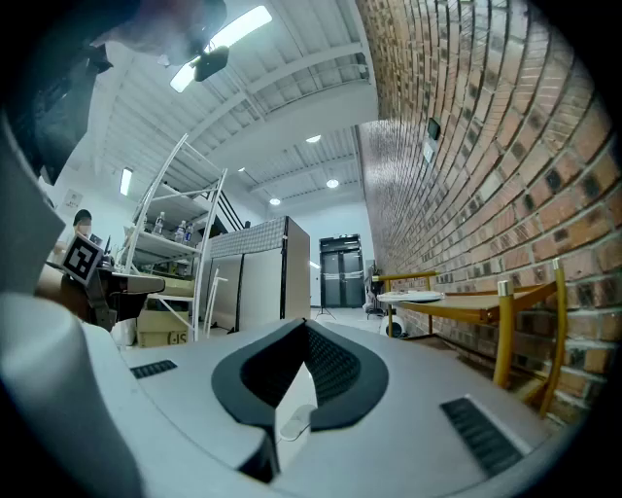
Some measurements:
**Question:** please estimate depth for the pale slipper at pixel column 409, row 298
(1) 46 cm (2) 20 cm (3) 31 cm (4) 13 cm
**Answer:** 1

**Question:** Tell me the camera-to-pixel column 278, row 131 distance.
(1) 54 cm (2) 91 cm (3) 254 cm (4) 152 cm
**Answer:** 4

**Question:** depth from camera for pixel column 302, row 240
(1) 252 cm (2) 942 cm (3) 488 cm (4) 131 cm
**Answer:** 1

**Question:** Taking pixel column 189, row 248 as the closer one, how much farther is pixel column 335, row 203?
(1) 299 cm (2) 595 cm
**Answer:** 2

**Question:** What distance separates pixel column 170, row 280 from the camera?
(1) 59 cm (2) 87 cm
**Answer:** 2

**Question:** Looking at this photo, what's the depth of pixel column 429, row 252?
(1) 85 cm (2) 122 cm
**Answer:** 1

